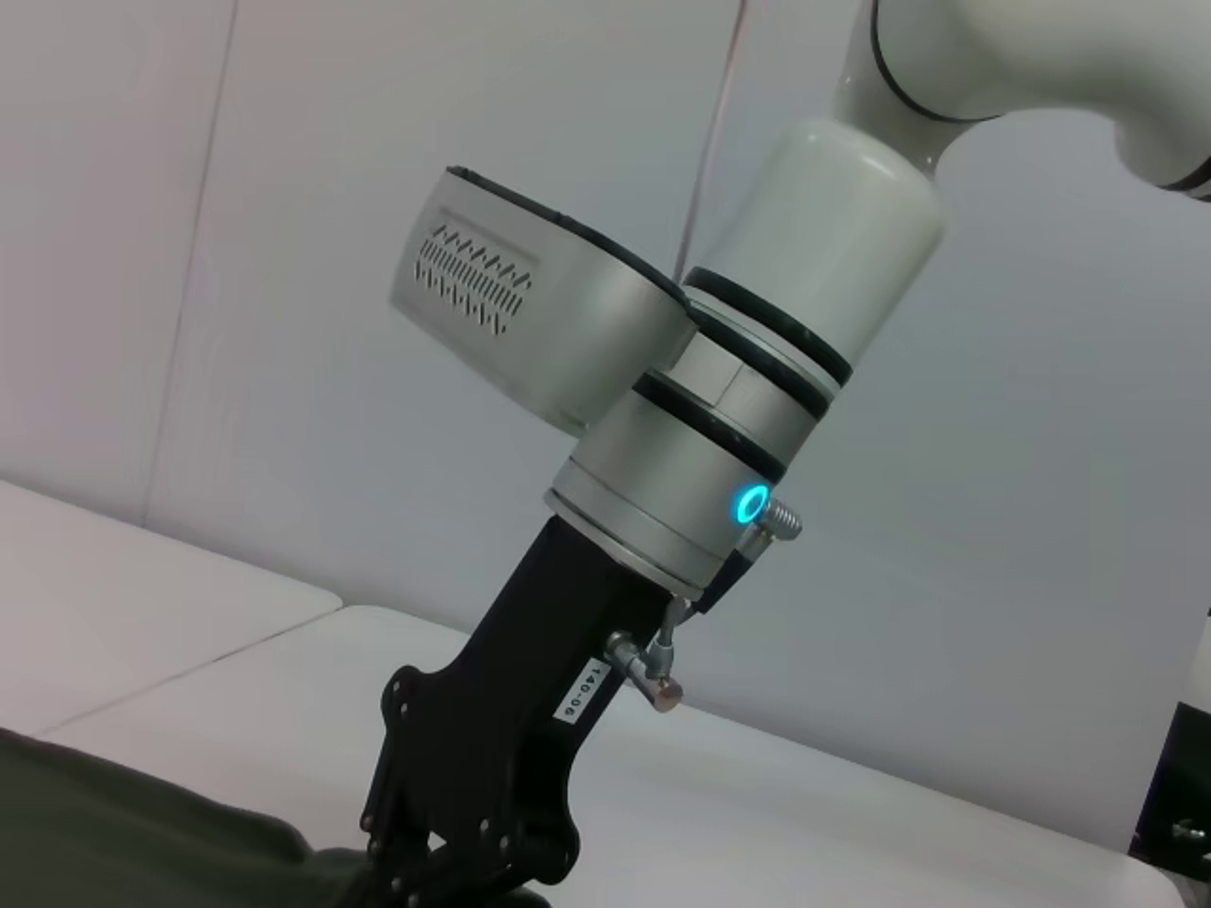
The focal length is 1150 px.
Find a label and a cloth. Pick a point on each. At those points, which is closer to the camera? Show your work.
Label: pixel (581, 691), depth ≈ 37.2 cm
Cloth: pixel (99, 833), depth ≈ 48.7 cm
Comparison: 37.2 < 48.7
Closer to the camera: label
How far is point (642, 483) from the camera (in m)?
0.355
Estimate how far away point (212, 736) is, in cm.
60.7
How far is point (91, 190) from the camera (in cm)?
90.0
